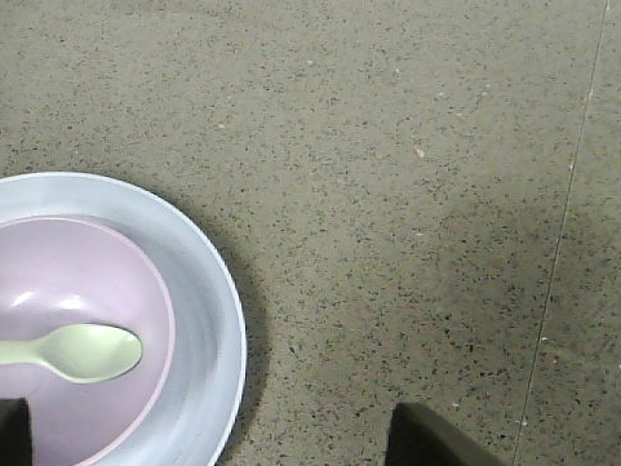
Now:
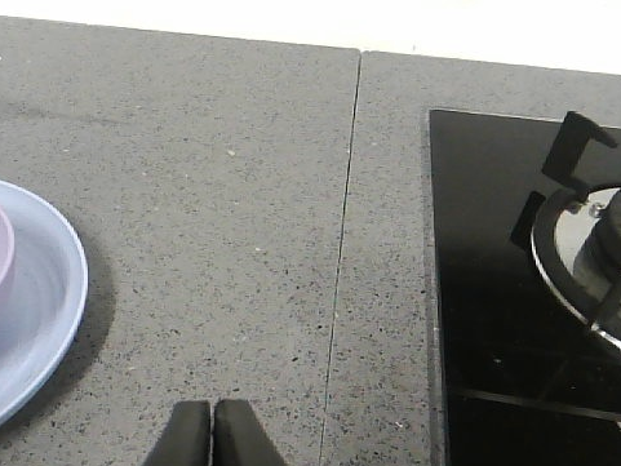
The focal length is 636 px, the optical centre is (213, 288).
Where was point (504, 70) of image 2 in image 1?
out of view
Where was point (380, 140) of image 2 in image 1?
[615, 151]
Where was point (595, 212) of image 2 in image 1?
out of view
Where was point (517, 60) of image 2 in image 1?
out of view
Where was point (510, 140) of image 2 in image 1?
out of view
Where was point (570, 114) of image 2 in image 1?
out of view
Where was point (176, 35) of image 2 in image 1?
out of view
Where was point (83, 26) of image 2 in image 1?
out of view
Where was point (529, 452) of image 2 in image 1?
out of view
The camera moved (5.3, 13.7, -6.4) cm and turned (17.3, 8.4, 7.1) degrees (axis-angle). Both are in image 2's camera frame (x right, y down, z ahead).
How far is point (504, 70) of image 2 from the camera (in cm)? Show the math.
In image 1: out of view, so can't triangulate
Estimated depth ≈ 59.9 cm
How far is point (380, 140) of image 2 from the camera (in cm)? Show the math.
In image 1: (615, 151)
Lens distortion: small
With the camera's turn undone = (615, 151) rotated by (-17.3, -8.4, -7.1) degrees = (480, 310)
Disparity in y = 310 − 140 = 170 px
Pixels from centre = 310 − 288 = 22 px
Depth = (focal length × move down − pixels from centre × move ahead) ÷ disparity = (636 × 13.7 − 22 × (-6.4)) ÷ 170 = (8713.2 − (-140.8)) ÷ 170 = 8854 ÷ 170 = 52.1 cm
